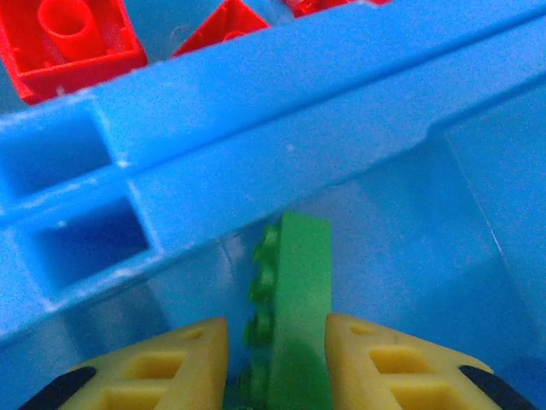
Q1. How far forward, along the gripper's axis, is the green brick located at (299, 299) from the tips of the jaws?
A1. 1.8 cm

Q2. What's the lateral misalignment of the green brick located at (299, 299) relative to the jaws?
A2. right: 0.7 cm

